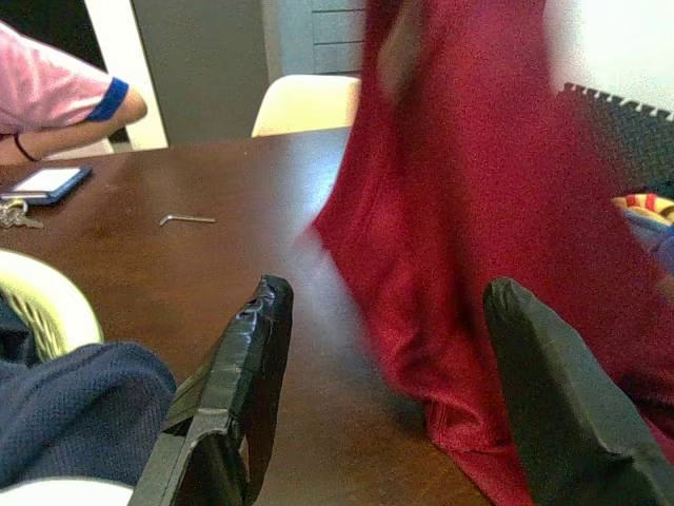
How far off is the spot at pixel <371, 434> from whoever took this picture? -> approximately 247 mm
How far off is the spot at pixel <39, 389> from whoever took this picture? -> approximately 131 mm
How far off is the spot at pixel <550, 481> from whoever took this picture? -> approximately 70 mm
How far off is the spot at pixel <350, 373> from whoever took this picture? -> approximately 280 mm
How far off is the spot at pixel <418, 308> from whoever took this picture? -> approximately 211 mm
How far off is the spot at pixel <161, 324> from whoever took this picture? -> approximately 319 mm
